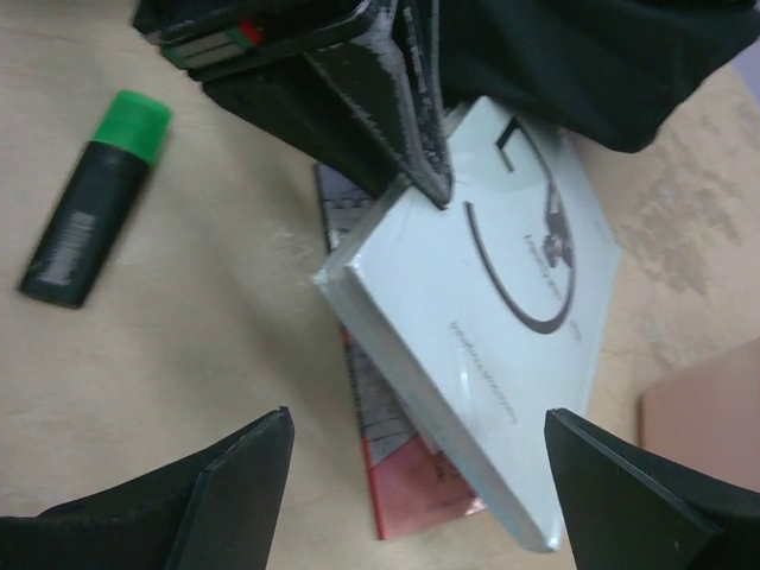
Find a white book. Give the pixel, then the depth in m.
Answer: (473, 344), 0.196 metres
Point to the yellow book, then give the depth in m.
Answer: I can't see the yellow book here.
